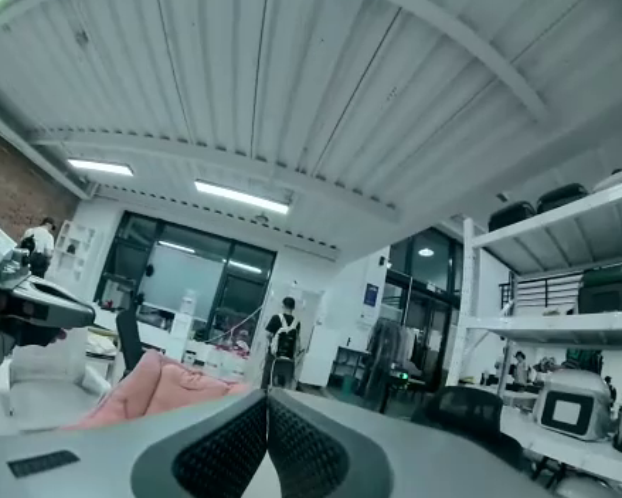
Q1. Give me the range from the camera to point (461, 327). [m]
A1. roughly 0.9 m

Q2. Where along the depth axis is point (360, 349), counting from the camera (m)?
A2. roughly 4.0 m

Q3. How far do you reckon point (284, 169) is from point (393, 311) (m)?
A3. roughly 4.1 m

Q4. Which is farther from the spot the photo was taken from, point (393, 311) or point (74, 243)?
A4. point (393, 311)

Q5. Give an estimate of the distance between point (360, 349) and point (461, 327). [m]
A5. roughly 3.5 m

